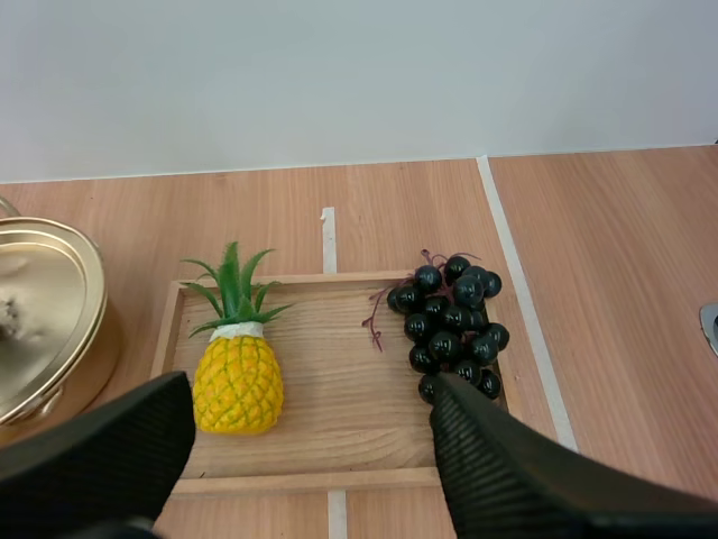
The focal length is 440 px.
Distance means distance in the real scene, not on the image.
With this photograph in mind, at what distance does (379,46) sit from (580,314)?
277 millimetres

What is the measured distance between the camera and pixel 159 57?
351 millimetres

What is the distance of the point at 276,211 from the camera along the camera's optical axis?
43.0 centimetres

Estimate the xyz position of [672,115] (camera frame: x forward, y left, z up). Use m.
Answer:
(0.433, -0.310, 0.158)

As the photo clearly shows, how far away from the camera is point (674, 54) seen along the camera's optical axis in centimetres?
37.8

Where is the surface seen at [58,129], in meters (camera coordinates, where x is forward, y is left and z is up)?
(0.405, 0.284, 0.134)

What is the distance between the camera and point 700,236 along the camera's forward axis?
0.404m

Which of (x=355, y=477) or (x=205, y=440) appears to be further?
(x=205, y=440)

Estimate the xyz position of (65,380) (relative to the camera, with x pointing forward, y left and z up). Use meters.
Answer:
(0.272, 0.187, -0.067)

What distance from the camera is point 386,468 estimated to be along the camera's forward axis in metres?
0.295

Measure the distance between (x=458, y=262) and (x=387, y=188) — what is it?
139mm

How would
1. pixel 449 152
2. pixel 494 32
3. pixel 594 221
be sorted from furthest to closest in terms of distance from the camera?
pixel 449 152, pixel 594 221, pixel 494 32

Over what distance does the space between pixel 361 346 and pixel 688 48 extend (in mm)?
378

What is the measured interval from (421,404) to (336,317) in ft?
0.316

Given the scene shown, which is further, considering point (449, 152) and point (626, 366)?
point (449, 152)

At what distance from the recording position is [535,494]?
62mm

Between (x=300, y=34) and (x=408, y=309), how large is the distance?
232 millimetres

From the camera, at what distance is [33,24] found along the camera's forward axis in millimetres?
324

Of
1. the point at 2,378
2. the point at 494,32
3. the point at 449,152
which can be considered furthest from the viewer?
the point at 449,152

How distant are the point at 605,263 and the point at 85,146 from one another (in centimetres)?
50.3

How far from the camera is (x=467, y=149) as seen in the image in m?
0.456

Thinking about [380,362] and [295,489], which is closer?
[295,489]

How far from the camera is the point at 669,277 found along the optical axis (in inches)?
15.00
